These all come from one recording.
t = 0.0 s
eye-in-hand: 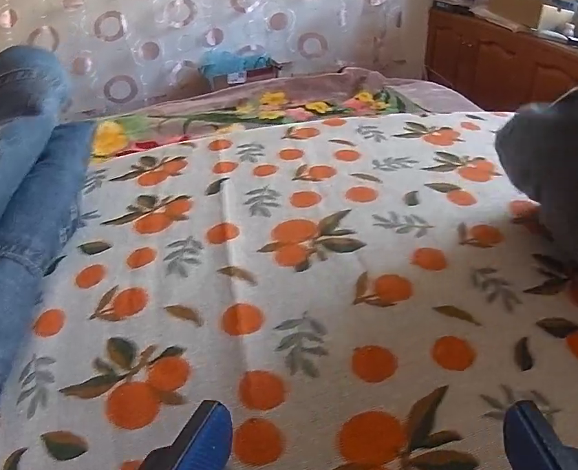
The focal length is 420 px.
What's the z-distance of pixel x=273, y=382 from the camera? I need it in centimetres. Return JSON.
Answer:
{"result_cm": 15.2}
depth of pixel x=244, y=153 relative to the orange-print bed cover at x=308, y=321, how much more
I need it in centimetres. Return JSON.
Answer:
{"result_cm": 13.3}
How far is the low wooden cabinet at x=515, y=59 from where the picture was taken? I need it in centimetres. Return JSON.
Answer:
{"result_cm": 134.8}
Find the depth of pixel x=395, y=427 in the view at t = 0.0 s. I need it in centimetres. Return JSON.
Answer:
{"result_cm": 13.2}
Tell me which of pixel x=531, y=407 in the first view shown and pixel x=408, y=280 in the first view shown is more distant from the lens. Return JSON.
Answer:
{"result": "pixel x=408, y=280 in the first view shown"}
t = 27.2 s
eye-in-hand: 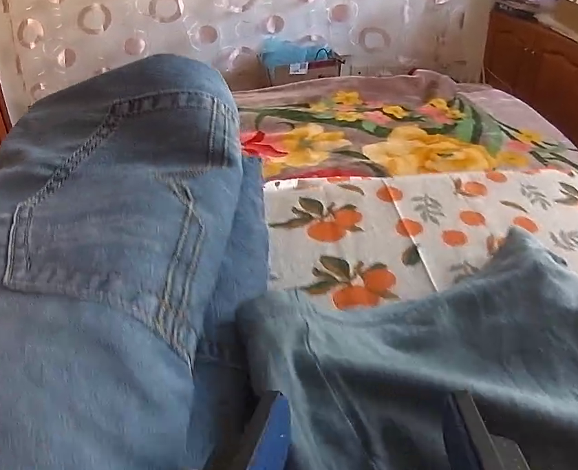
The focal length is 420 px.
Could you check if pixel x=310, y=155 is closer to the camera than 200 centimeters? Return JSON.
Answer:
{"result": true}
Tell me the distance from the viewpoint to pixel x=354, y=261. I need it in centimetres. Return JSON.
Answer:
{"result_cm": 24.2}
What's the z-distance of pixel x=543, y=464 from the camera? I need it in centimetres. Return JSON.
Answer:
{"result_cm": 12.3}
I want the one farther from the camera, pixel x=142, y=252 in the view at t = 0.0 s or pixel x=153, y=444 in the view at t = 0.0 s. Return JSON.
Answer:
{"result": "pixel x=142, y=252 in the view at t = 0.0 s"}
